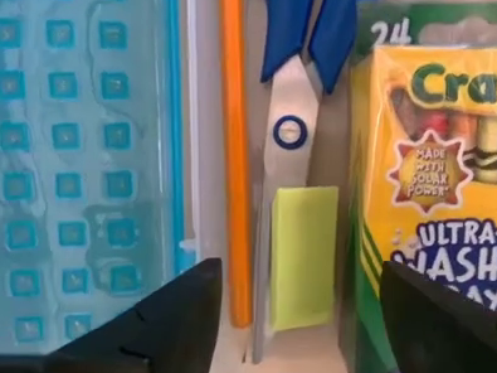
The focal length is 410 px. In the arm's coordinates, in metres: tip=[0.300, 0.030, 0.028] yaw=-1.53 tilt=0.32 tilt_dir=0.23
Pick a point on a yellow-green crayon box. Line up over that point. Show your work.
Yellow-green crayon box: at (490, 194)
Going straight down, the gripper lands at: (300, 267)
Error right in the picture ≈ 0.049 m
Error up in the picture ≈ 0.024 m
Picture right, in the arm's axes = (cos(yaw), sin(yaw)) = (cos(-1.53), sin(-1.53)) = (0.041, -0.999)
Picture up, in the arm's axes = (-sin(yaw), cos(yaw)) = (0.999, 0.041)
Move = error right × picture right + error up × picture up = 0.049 × (0.041, -0.999) + 0.024 × (0.999, 0.041) = (0.026, -0.048) m
Goal = tip + move = (0.300, 0.030) + (0.026, -0.048) = (0.326, -0.018) m
Distance to move = √(0.026² + (-0.048)²) = 0.055 m
Already lined up (within 0.02 m)? 0.055 ≥ 0.02, so no
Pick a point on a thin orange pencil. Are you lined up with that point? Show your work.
Thin orange pencil: at (234, 143)
Going straight down, the gripper lands at: (300, 267)
Error right in the picture ≈ -0.020 m
Error up in the picture ≈ 0.040 m
Picture right, in the arm's axes = (cos(yaw), sin(yaw)) = (cos(-1.53), sin(-1.53)) = (0.041, -0.999)
Picture up, in the arm's axes = (-sin(yaw), cos(yaw)) = (0.999, 0.041)
Move = error right × picture right + error up × picture up = -0.020 × (0.041, -0.999) + 0.040 × (0.999, 0.041) = (0.039, 0.022) m
Goal = tip + move = (0.300, 0.030) + (0.039, 0.022) = (0.339, 0.052) m
Distance to move = √(0.039² + 0.022²) = 0.045 m
Lined up (within 0.02 m)? 0.045 ≥ 0.02, so no
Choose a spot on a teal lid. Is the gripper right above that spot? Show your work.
Teal lid: at (11, 155)
Going straight down, the gripper lands at: (300, 267)
Error right in the picture ≈ -0.098 m
Error up in the picture ≈ 0.037 m
Picture right, in the arm's axes = (cos(yaw), sin(yaw)) = (cos(-1.53), sin(-1.53)) = (0.041, -0.999)
Picture up, in the arm's axes = (-sin(yaw), cos(yaw)) = (0.999, 0.041)
Move = error right × picture right + error up × picture up = -0.098 × (0.041, -0.999) + 0.037 × (0.999, 0.041) = (0.033, 0.099) m
Goal = tip + move = (0.300, 0.030) + (0.033, 0.099) = (0.333, 0.129) m
Distance to move = √(0.033² + 0.099²) = 0.104 m
Lined up (within 0.02 m)? 0.104 ≥ 0.02, so no
